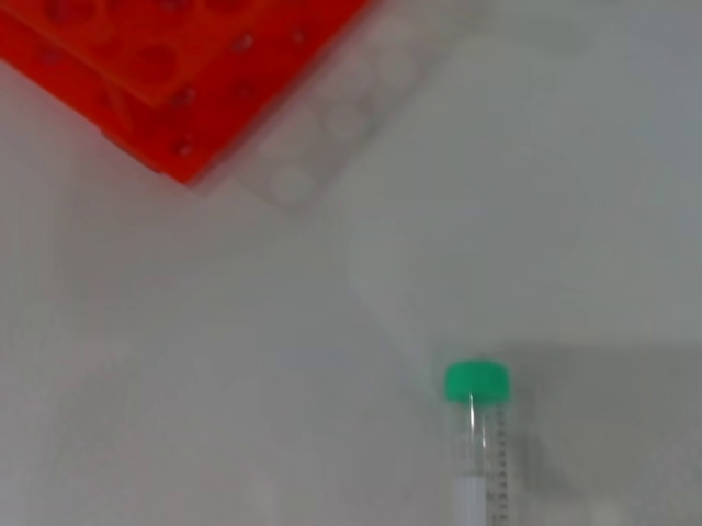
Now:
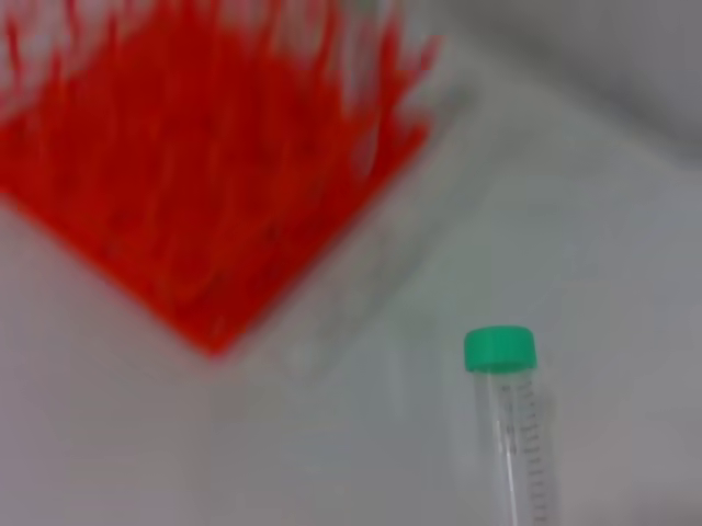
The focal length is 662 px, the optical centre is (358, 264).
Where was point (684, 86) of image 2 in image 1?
out of view
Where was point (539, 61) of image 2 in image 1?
out of view
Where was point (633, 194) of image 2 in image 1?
[652, 19]
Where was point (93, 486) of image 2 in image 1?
[45, 334]
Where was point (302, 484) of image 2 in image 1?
[285, 333]
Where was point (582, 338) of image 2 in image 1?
[591, 178]
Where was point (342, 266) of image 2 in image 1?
[324, 93]
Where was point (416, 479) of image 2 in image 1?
[409, 327]
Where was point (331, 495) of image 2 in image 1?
[318, 344]
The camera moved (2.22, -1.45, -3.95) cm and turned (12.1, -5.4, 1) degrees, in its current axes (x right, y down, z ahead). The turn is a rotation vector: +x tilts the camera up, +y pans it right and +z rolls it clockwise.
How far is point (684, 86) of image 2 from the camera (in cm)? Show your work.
In image 1: out of view, so can't triangulate
Estimated depth ≈ 37.0 cm
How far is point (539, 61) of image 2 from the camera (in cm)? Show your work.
In image 1: out of view, so can't triangulate
Estimated depth ≈ 43.0 cm
